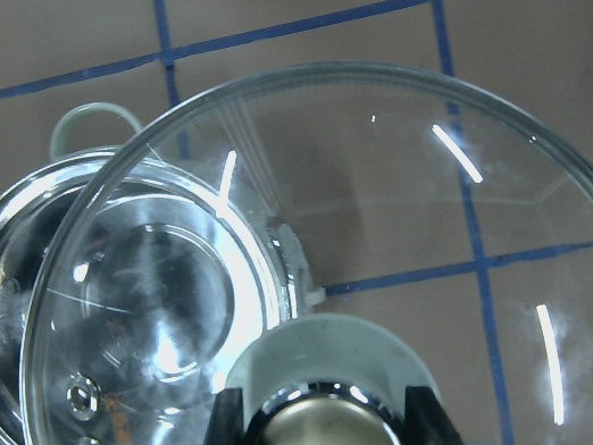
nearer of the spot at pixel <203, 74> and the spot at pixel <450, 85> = spot at pixel <450, 85>
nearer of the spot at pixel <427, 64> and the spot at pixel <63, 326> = spot at pixel <63, 326>
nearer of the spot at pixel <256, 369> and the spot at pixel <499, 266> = spot at pixel <256, 369>
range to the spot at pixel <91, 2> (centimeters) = 49
